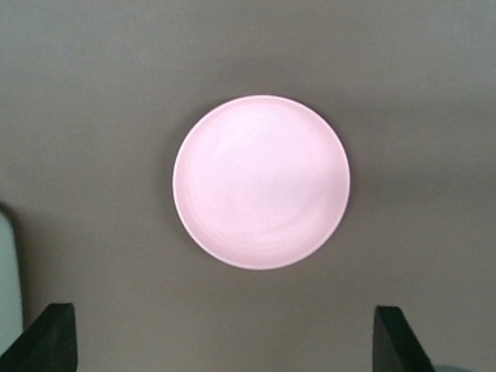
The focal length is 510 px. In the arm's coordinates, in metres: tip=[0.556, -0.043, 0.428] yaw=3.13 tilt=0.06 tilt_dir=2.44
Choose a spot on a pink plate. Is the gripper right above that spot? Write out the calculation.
Pink plate: pixel (261, 175)
Going straight down, the gripper lands at: (230, 153)
Error right in the image ≈ 0.036 m
Error up in the image ≈ -0.027 m
Image right, in the arm's axes = (cos(yaw), sin(yaw)) = (cos(3.13), sin(3.13)) = (-1.000, 0.012)
Image up, in the arm's axes = (-sin(yaw), cos(yaw)) = (-0.012, -1.000)
Move = error right · image right + error up · image up = 0.036 · (-1.000, 0.012) + (-0.027) · (-0.012, -1.000) = (-0.036, 0.027) m
Target = tip + move = (0.556, -0.043) + (-0.036, 0.027) = (0.520, -0.016) m
Length of the move = √((-0.036)² + 0.027²) = 0.045 m
Lined up (within 0.02 m)? 0.045 ≥ 0.02, so no
